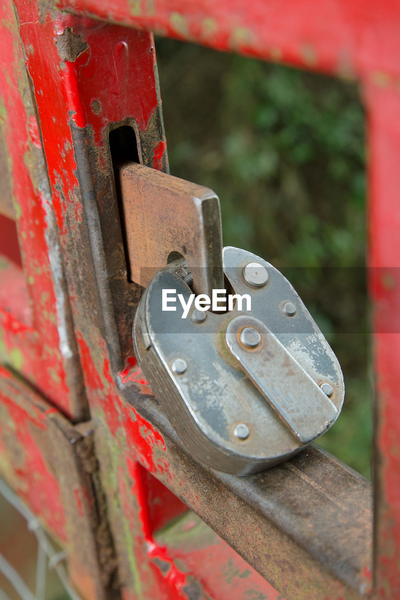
| object width the padlock | 0.080 meters |
